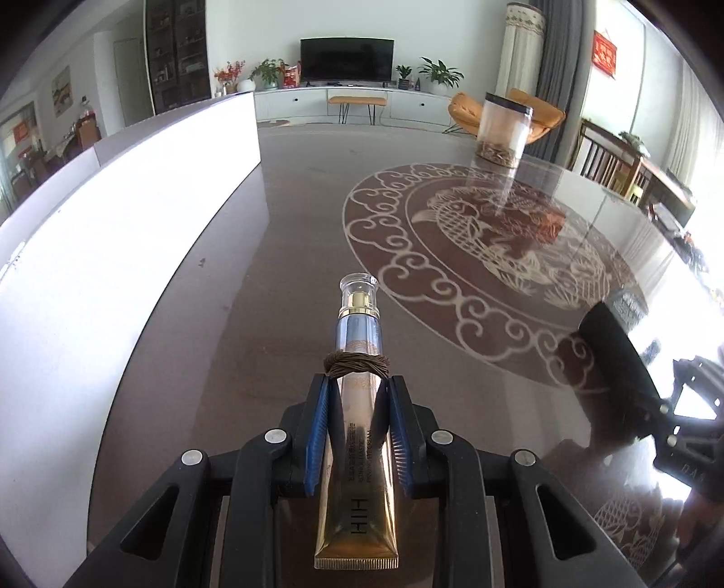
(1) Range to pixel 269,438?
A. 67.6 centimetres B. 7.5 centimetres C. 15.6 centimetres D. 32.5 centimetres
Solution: B
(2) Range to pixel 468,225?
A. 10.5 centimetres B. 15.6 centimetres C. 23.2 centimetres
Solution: C
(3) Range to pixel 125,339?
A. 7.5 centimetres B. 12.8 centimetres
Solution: B
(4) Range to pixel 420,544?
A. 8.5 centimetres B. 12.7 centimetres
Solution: A
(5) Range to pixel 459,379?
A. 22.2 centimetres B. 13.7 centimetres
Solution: B
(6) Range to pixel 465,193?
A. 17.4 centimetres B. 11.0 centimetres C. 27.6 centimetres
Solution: C
